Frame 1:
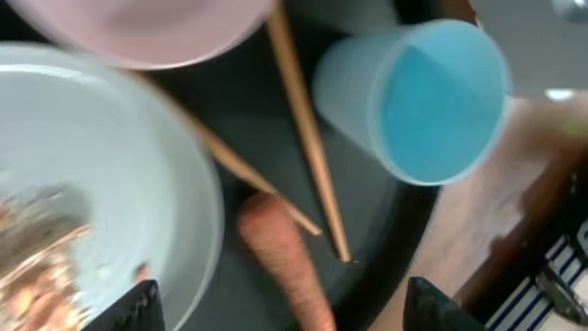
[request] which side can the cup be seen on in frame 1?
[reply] right
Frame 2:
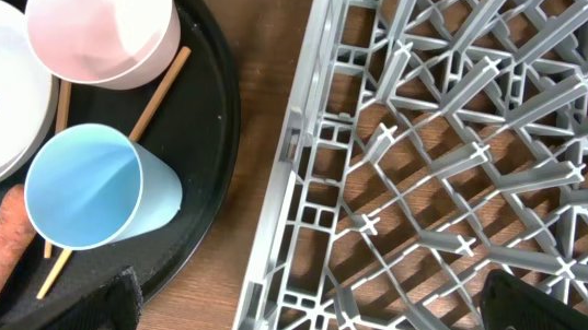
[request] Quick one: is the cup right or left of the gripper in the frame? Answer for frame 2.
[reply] left
